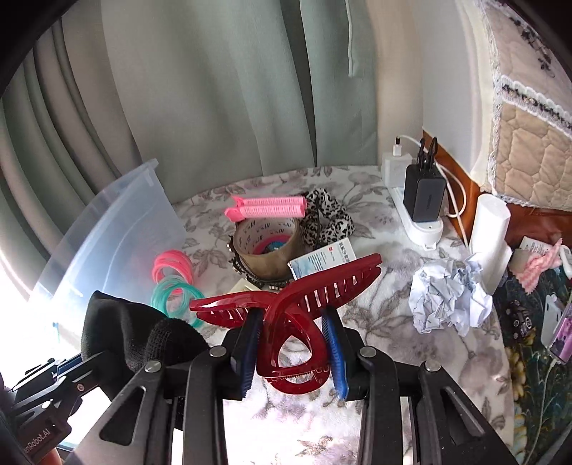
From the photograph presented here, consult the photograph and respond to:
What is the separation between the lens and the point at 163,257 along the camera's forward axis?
27.6cm

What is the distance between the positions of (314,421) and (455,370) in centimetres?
14.8

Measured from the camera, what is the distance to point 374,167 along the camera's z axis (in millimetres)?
411

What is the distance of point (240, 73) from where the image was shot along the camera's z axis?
25.9 centimetres

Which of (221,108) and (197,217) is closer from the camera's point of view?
(221,108)

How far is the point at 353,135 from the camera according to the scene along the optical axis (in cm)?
36.7

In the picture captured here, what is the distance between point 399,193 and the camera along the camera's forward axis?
0.300 m

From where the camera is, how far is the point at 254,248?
31.3 centimetres

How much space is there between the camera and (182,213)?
466mm

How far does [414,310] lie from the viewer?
6.86 inches

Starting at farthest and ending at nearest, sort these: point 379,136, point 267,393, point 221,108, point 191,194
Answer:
point 191,194, point 379,136, point 221,108, point 267,393

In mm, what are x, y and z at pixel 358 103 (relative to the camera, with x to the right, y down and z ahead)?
(123, -264, 314)

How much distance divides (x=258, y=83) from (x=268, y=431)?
45.9 centimetres

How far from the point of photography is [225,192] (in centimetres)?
46.0

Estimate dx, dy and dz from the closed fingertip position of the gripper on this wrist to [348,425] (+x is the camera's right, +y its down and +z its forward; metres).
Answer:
(0.052, 0.121, 0.019)

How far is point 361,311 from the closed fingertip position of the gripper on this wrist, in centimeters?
12.4

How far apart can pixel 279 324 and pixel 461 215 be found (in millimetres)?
293

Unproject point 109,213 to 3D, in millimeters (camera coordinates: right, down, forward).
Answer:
(-222, -47, 201)

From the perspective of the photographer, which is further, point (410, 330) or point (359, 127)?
point (359, 127)

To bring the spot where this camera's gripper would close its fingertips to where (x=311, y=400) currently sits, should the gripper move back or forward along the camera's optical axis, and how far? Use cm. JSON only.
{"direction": "forward", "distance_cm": 4.4}

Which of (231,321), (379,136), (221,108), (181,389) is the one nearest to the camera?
(181,389)

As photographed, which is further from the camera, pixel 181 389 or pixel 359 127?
pixel 359 127

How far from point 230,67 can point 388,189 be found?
0.347m

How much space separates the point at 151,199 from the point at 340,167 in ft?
1.182

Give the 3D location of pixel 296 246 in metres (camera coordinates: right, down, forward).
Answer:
(0.008, -0.006, 0.259)

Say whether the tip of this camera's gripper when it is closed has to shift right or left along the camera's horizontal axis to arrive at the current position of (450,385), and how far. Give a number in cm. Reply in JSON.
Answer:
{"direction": "right", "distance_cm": 5.5}

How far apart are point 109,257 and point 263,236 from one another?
0.731 feet
